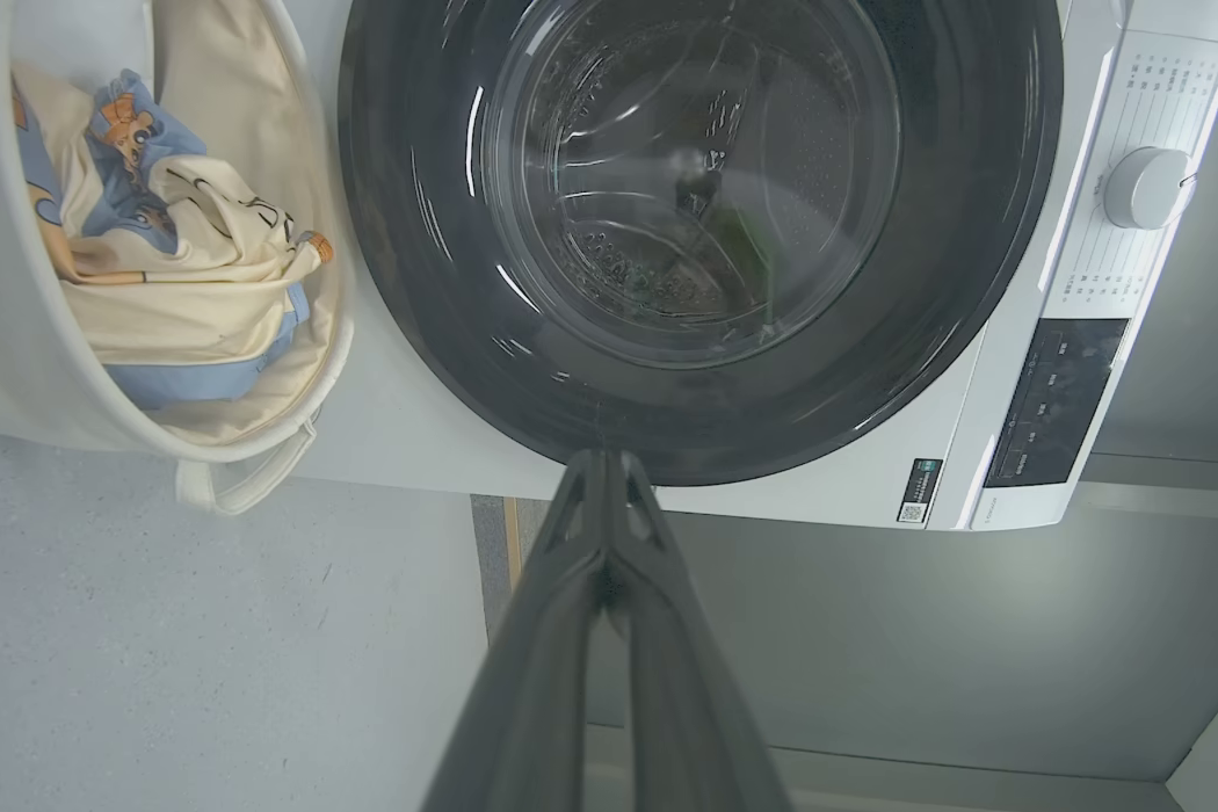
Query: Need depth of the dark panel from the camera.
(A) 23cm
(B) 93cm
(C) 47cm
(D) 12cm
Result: (C)
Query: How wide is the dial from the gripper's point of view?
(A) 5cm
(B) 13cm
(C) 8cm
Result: (A)
